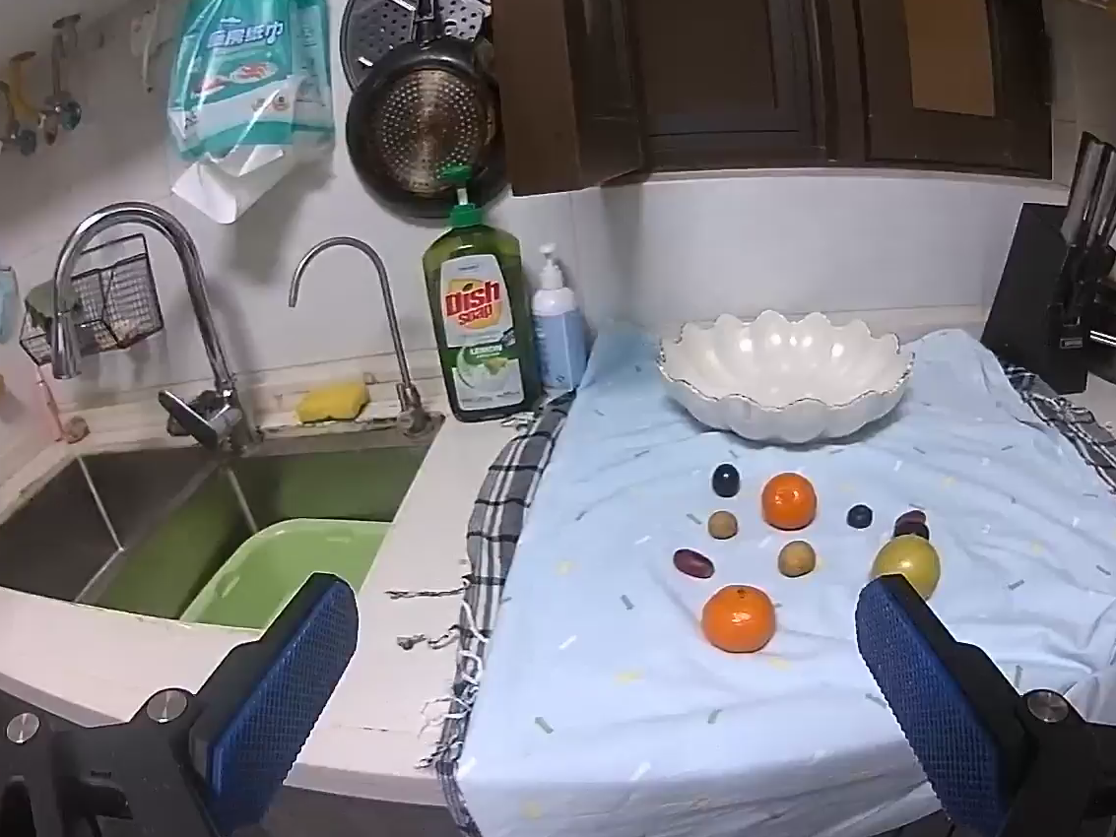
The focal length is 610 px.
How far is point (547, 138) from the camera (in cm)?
42.9
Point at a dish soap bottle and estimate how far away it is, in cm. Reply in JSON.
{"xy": [474, 271], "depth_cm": 63.5}
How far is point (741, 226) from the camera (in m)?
0.730
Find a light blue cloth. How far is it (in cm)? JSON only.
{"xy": [626, 751], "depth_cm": 29.3}
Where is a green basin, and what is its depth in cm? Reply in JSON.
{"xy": [271, 564], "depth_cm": 70.9}
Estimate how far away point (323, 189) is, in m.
0.698
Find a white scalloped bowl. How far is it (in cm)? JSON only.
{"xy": [769, 378], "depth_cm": 71.8}
